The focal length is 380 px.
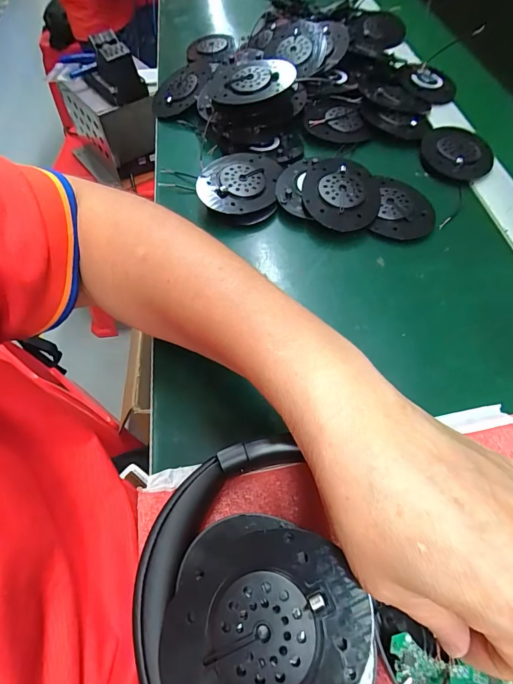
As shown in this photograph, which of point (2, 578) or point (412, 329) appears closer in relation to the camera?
point (2, 578)

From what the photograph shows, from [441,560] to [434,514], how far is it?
0.014 meters

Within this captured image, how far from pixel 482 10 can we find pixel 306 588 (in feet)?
3.878

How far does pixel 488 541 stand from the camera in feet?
0.381

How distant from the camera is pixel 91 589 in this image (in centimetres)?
25.8

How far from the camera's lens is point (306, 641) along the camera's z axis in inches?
5.82

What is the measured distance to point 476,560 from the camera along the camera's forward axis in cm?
11.5

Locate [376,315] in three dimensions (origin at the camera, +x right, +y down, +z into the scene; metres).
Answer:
(0.091, -0.021, 0.286)

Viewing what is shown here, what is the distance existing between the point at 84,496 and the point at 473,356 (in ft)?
0.971

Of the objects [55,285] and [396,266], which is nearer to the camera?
[55,285]

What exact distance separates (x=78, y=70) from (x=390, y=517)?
87.2 cm

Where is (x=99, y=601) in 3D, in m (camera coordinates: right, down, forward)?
(-0.108, 0.178, 0.260)

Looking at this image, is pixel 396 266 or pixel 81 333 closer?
pixel 396 266

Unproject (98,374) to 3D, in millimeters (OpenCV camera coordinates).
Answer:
(-481, 98, 1154)

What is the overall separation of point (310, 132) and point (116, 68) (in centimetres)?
45.0

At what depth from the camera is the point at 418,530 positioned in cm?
12.1

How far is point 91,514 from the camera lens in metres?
0.272

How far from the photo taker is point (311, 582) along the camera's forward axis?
158 mm

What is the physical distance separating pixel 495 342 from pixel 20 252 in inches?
12.04

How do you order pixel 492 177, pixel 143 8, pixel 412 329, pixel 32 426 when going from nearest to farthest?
pixel 32 426
pixel 412 329
pixel 492 177
pixel 143 8

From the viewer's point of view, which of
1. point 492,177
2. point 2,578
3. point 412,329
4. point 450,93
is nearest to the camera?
point 2,578

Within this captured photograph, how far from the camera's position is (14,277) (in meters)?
0.182

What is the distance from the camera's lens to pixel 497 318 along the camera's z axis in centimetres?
28.2
